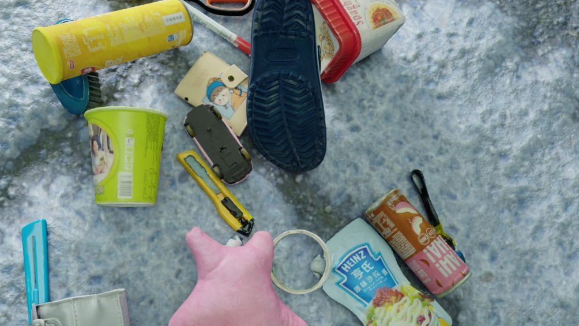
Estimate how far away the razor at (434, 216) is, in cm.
73.8
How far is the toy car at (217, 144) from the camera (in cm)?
74.1
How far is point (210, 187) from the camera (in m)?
0.73
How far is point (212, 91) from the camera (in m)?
0.76
